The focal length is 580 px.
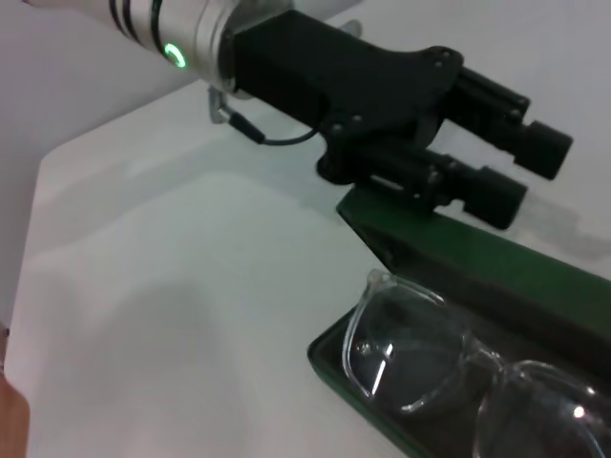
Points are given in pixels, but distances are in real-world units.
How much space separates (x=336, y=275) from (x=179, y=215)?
0.17 metres

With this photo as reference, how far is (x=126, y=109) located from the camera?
69.1cm

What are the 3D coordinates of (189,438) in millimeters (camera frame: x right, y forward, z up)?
(-61, 289, -103)

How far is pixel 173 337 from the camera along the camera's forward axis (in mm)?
354

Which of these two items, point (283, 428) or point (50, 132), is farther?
point (50, 132)

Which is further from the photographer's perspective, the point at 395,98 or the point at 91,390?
the point at 91,390

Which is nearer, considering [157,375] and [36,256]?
[157,375]

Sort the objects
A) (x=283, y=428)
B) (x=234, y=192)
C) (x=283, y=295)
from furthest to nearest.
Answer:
(x=234, y=192)
(x=283, y=295)
(x=283, y=428)

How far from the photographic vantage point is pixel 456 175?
0.21 metres

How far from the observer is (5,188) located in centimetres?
68.5

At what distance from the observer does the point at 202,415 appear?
0.977 ft

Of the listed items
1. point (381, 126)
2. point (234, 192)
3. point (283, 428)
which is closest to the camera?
point (381, 126)

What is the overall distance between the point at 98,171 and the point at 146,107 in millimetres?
135

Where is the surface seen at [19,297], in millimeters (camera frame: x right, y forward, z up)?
(-223, 445, -51)

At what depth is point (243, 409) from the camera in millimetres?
292

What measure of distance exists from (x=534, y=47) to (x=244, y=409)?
1.305 ft

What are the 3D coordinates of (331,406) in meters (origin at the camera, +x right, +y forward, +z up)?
(0.009, 0.277, -0.084)

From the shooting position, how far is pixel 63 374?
14.13 inches

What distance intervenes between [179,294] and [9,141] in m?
0.40

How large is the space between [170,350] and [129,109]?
1.412ft

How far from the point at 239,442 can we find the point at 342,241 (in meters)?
0.14

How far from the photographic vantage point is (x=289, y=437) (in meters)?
0.27

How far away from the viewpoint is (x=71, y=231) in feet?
1.66
